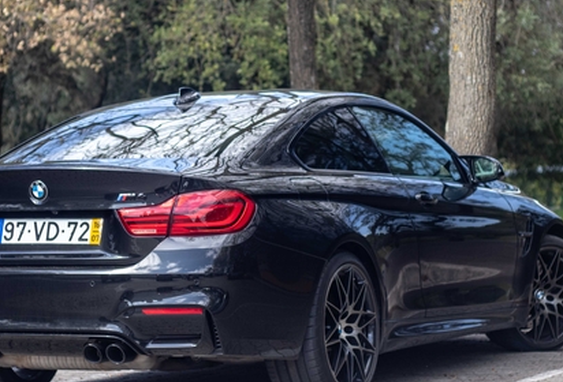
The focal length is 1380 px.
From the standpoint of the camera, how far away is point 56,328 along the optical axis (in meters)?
6.12

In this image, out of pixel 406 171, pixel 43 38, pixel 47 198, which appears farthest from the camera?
pixel 43 38

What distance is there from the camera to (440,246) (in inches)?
295

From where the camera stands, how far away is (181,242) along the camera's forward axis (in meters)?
6.00

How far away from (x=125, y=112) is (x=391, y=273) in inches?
64.3

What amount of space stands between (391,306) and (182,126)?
4.59 feet

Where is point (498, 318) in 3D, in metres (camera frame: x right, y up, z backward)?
(1.28, -0.76, -8.16)

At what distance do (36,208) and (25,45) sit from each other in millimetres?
18764

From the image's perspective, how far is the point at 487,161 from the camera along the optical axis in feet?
27.0

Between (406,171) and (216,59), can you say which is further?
(216,59)

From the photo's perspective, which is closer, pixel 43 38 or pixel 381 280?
pixel 381 280

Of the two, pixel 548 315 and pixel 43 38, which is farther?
pixel 43 38

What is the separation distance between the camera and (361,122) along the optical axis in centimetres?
746

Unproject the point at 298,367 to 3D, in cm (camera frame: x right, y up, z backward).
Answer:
(8, -82, -640)

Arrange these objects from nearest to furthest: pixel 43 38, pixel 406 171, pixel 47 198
pixel 47 198 → pixel 406 171 → pixel 43 38

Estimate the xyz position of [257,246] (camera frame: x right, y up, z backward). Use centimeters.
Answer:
(-11, -24, -609)

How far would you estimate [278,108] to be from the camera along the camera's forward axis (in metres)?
7.02

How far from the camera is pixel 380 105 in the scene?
7.70m

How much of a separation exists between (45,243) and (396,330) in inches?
76.5

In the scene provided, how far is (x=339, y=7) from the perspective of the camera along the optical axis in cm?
2385

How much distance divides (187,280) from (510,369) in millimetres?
2801

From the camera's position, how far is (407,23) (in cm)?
2544

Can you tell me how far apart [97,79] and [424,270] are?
20.8 m
